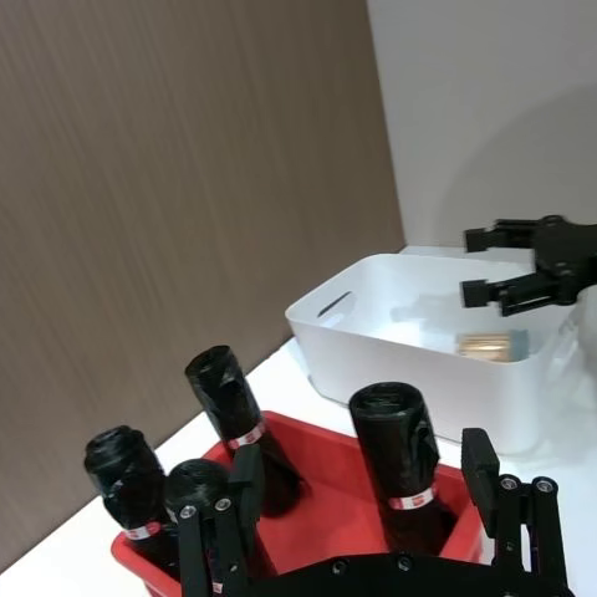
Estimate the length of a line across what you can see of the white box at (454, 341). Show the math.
Actual size: about 31.4 cm
Edge pixels: (311, 292), (570, 381)
Size in pixels = sqrt((570 - 311)^2 + (381 - 292)^2) = 274 px
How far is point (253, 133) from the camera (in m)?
0.66
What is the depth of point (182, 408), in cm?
60.6
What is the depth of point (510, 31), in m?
0.74
